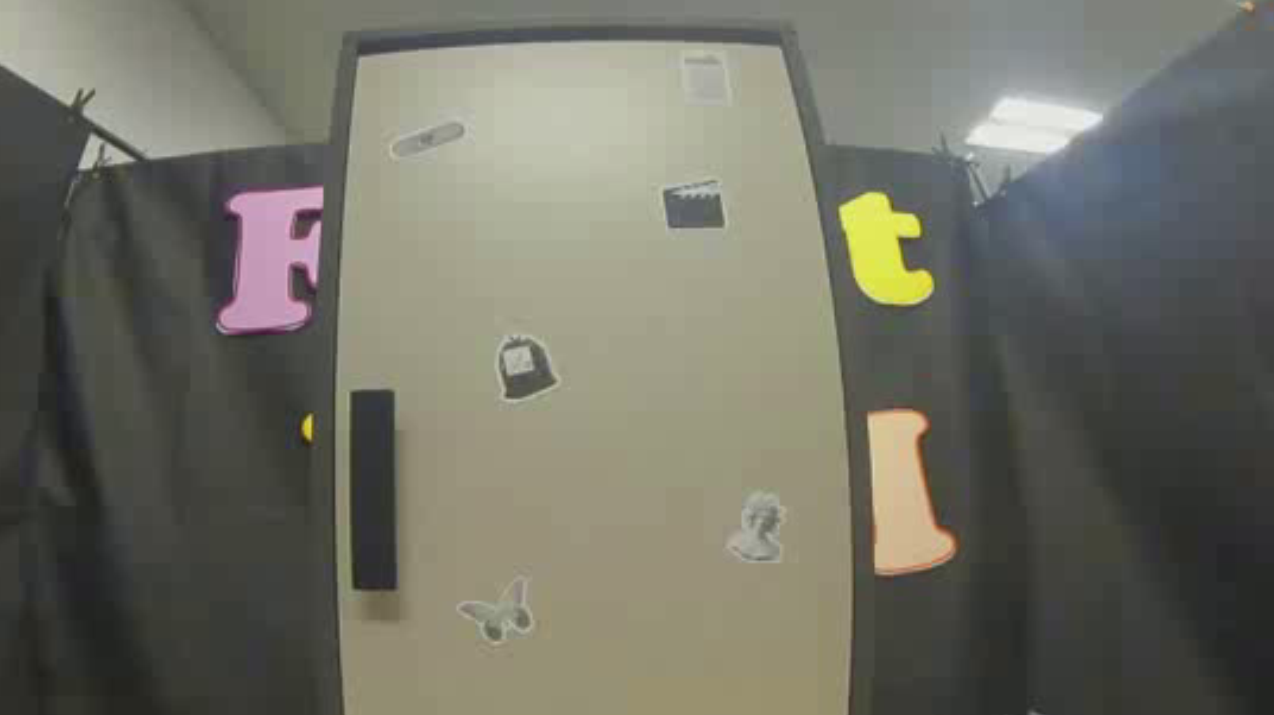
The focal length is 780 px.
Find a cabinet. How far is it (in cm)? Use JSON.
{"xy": [590, 490], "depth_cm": 48.5}
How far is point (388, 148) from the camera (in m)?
0.510
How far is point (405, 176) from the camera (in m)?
0.507
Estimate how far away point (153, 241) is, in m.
1.350
